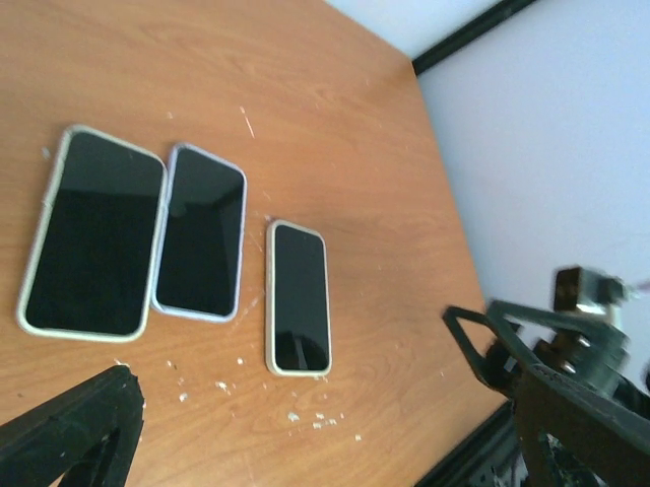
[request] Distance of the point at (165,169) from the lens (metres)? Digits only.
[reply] 0.327
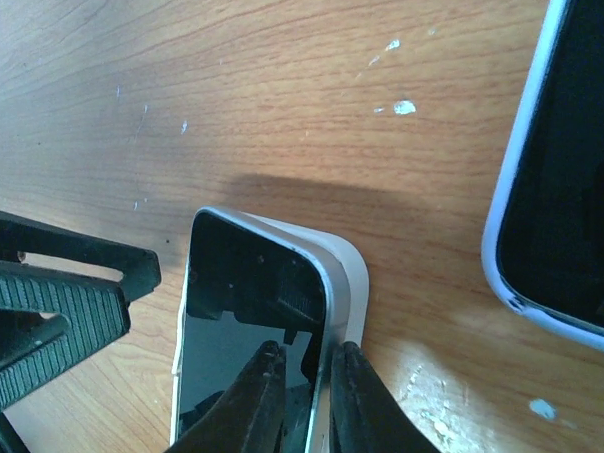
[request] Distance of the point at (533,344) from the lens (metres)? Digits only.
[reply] 0.087
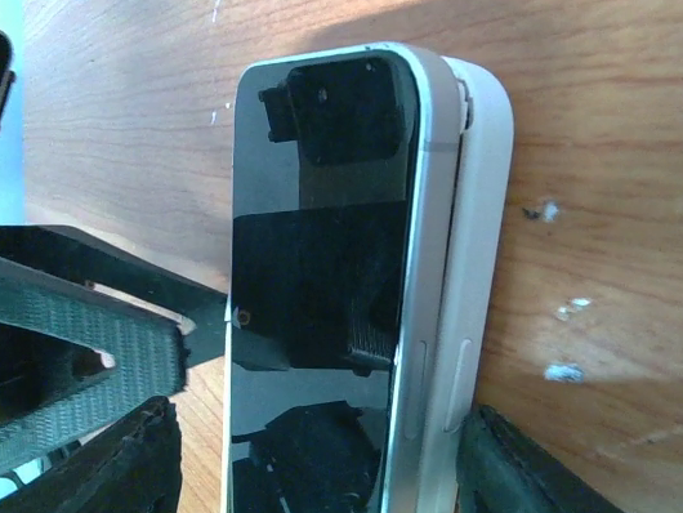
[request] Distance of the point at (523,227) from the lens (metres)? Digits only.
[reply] 0.090
